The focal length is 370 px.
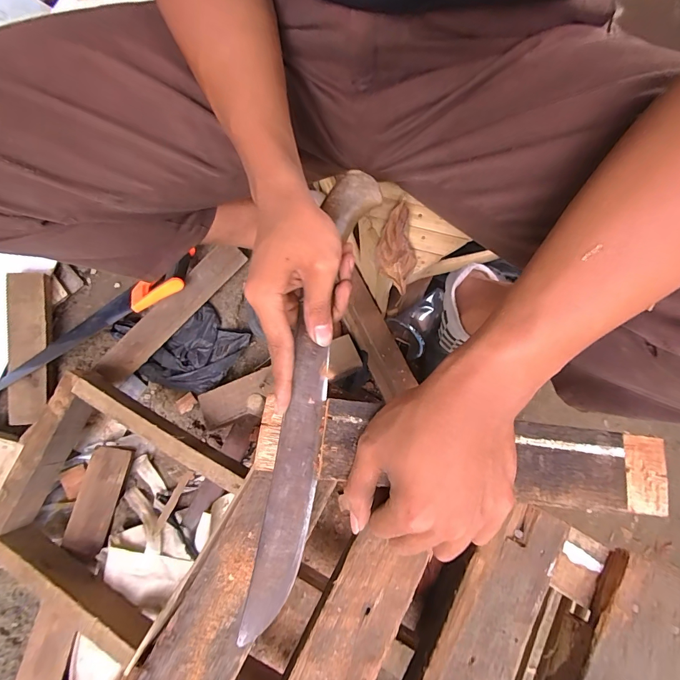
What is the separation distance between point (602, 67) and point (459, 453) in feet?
0.984

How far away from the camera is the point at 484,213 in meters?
0.339

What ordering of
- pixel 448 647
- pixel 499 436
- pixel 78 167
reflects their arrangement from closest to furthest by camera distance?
pixel 499 436 < pixel 448 647 < pixel 78 167

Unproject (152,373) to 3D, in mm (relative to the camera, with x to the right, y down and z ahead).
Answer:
(-342, 61, 679)

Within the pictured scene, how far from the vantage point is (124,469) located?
66.9cm

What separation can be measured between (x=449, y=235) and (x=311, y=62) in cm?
23.6

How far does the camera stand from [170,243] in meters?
0.455

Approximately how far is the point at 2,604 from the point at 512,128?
3.218ft

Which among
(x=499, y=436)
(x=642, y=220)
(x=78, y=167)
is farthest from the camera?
(x=78, y=167)

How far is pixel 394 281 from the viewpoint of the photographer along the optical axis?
0.461 metres

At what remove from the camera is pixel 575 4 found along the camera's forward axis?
0.286 m

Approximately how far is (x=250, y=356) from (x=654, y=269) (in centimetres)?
64.2

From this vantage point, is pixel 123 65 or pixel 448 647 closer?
pixel 448 647

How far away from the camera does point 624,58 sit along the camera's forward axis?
268mm

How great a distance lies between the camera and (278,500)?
0.846 feet

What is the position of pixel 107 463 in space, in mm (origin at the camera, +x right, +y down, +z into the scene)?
(-410, 218, 659)

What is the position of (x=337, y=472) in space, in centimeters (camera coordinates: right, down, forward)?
(-0.2, 9.3, 26.2)

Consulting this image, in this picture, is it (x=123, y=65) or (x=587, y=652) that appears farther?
(x=123, y=65)

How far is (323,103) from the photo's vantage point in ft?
1.163

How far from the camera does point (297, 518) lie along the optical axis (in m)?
0.258

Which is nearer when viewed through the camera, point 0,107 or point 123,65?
point 0,107

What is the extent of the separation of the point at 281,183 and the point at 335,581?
1.001 ft

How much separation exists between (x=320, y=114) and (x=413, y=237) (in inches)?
6.90
